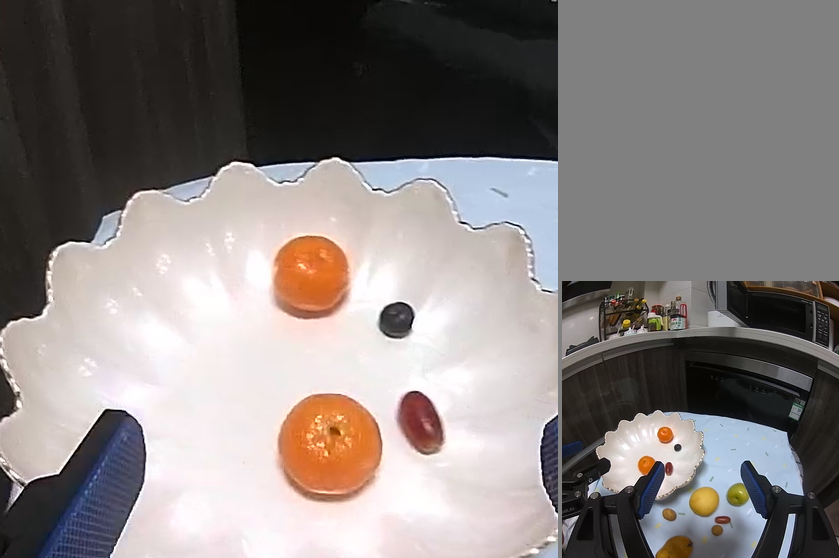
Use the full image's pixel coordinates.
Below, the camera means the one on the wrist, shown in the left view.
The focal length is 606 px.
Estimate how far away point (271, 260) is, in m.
0.368
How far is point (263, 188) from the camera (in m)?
0.370
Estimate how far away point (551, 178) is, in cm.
48.9
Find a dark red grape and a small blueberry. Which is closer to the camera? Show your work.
Dark red grape: pixel (422, 420), depth: about 28.9 cm
Small blueberry: pixel (397, 319), depth: about 34.5 cm
Compare the depths: 28.9 < 34.5
Closer: dark red grape
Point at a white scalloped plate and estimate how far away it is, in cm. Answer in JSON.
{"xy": [115, 316], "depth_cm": 31.3}
